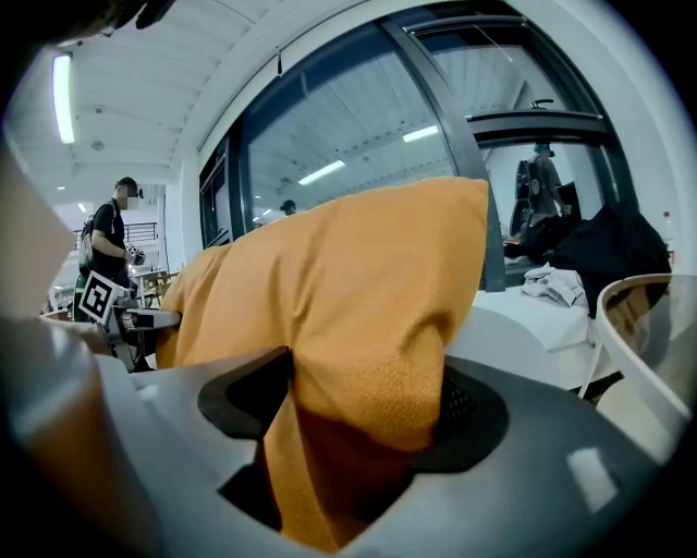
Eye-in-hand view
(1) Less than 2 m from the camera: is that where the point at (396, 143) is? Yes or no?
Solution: no
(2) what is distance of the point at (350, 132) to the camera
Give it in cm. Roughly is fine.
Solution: 243 cm
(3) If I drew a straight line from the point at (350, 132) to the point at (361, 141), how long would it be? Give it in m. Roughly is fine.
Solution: 0.37 m
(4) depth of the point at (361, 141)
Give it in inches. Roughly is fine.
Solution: 107 in
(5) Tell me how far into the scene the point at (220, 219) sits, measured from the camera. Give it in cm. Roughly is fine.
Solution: 177 cm
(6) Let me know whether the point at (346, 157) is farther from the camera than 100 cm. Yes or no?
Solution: yes
